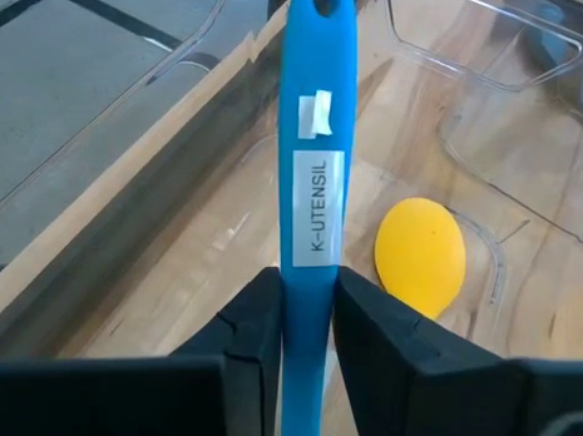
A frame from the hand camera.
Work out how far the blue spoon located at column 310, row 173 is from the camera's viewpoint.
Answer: 3.2 inches
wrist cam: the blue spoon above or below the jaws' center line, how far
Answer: 1.4 inches up
